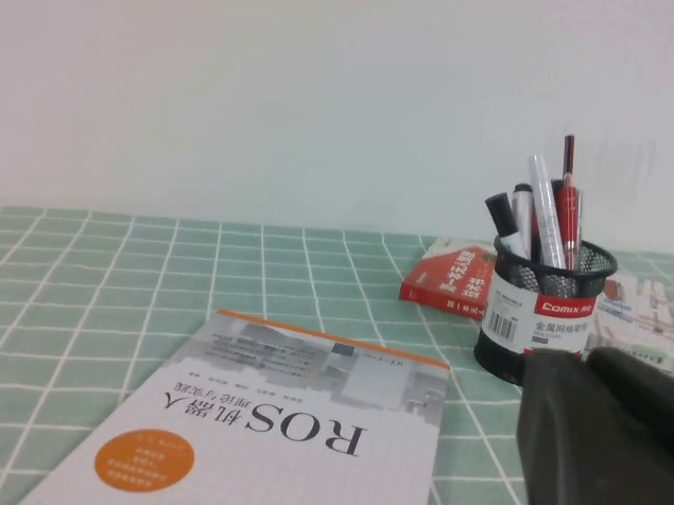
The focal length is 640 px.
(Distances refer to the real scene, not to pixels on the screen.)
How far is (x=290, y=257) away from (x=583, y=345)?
31.8 cm

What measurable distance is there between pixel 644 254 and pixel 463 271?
0.312 meters

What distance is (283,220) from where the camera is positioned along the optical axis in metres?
0.787

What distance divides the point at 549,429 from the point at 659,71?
759 millimetres

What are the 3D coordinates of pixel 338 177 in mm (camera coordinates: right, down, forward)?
(1, -90, 770)

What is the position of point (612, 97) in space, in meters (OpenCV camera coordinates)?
(0.317, -0.179, 0.750)

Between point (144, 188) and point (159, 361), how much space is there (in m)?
0.339

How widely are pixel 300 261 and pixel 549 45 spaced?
365 millimetres

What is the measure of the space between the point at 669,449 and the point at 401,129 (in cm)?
69.1

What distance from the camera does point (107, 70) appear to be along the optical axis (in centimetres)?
70.0

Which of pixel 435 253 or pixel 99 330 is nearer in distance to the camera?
pixel 99 330

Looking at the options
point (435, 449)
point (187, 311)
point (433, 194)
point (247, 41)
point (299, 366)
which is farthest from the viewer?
point (433, 194)

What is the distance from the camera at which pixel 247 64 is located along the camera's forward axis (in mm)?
709

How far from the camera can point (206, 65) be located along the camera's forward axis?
70.6cm

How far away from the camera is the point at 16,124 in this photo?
2.356ft

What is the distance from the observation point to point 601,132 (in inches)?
30.20

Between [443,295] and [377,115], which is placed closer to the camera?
[443,295]

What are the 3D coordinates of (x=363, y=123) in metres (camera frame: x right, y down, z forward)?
(0.031, -0.149, 0.745)

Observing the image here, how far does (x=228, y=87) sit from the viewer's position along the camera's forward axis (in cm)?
71.8

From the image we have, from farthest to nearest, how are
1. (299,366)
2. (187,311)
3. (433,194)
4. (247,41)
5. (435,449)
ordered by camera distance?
(433,194), (247,41), (187,311), (299,366), (435,449)

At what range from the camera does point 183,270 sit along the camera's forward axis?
2.080ft

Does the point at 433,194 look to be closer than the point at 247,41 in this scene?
No

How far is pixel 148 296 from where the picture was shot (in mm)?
572
